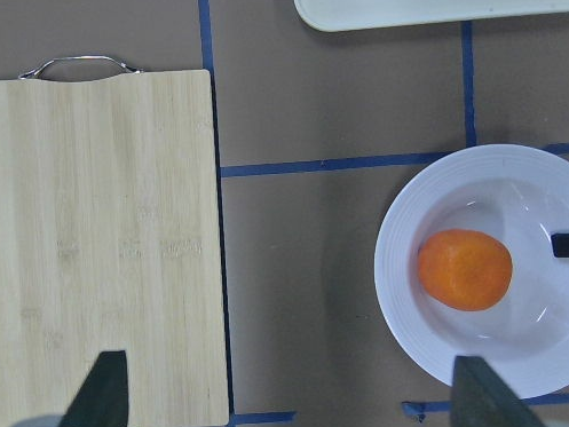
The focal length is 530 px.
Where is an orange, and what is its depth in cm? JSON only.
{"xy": [465, 266], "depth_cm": 43.8}
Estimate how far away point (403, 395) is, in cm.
51.4
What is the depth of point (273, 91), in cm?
50.1
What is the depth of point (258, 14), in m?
0.497
